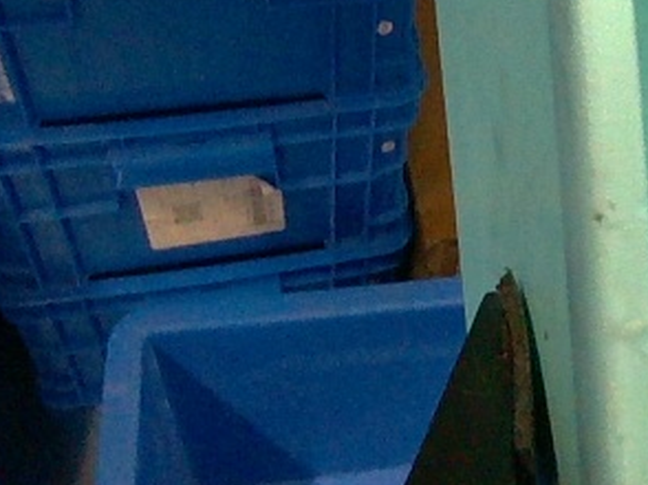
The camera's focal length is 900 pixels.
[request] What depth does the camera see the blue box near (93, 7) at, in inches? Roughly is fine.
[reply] ~20 in
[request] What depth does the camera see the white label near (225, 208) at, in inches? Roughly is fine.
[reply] ~25 in
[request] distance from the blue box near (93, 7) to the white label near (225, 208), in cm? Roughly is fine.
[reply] ~18 cm
